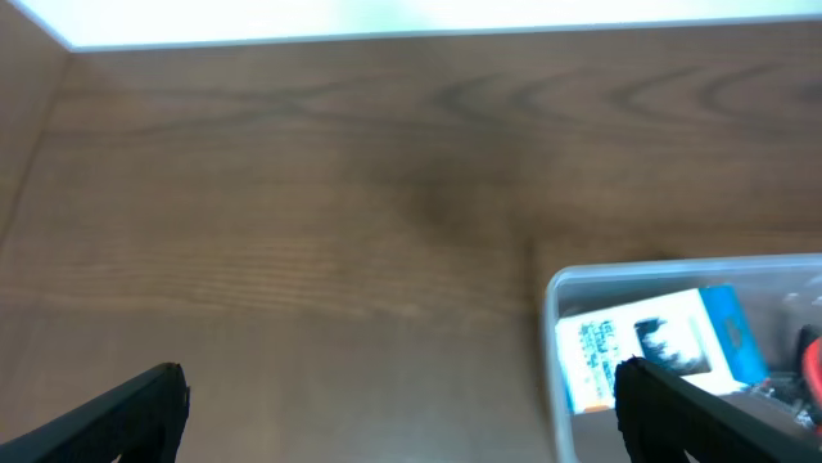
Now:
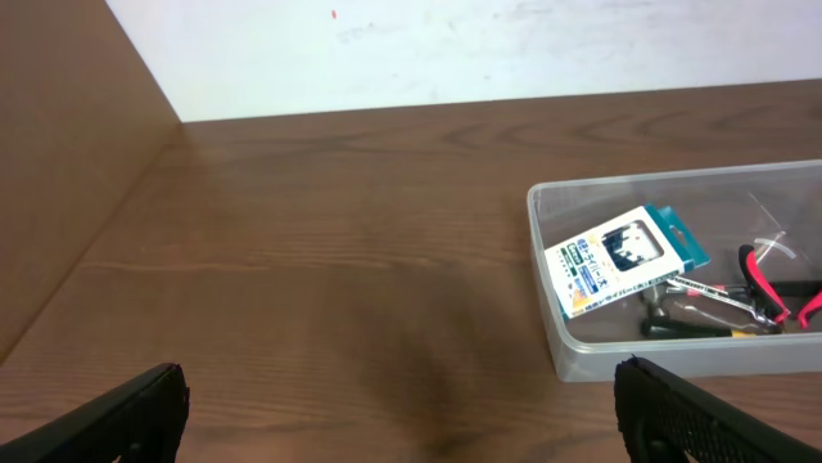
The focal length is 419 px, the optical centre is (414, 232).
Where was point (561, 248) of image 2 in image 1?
[583, 325]
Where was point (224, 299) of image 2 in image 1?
[175, 351]
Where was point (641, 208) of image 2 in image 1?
[695, 292]
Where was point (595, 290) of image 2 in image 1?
hidden
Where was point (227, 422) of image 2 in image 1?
out of view
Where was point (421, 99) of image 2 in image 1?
[405, 26]
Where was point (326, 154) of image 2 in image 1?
[278, 121]
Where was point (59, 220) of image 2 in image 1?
out of view
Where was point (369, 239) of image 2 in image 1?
[342, 271]
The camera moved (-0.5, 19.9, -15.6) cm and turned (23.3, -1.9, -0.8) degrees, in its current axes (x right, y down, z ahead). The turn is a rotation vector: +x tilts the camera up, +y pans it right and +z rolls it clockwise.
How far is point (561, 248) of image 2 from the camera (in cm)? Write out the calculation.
Match in image 1: (583, 325)
Lens distortion: small
Corrected for the turn = (583, 325) rotated by (-23.3, 1.9, 0.8) degrees = (634, 541)
Disparity in y = 541 - 248 = 293 px
Pixels from centre = 541 - 232 = 309 px
Depth = (focal length * move down - pixels from centre * move ahead) / disparity = (419 * 19.9 - 309 * (-15.6)) / 293 = (8338.1 - (-4820.4)) / 293 = 13158.5 / 293 = 44.9 cm
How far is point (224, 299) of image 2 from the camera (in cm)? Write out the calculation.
Match in image 1: (175, 351)
Lens distortion: small
Corrected for the turn = (175, 351) rotated by (-23.3, 1.9, 0.8) degrees = (137, 563)
Disparity in y = 563 - 299 = 264 px
Pixels from centre = 563 - 232 = 331 px
Depth = (focal length * move down - pixels from centre * move ahead) / disparity = (419 * 19.9 - 331 * (-15.6)) / 264 = (8338.1 - (-5163.6)) / 264 = 13501.7 / 264 = 51.1 cm
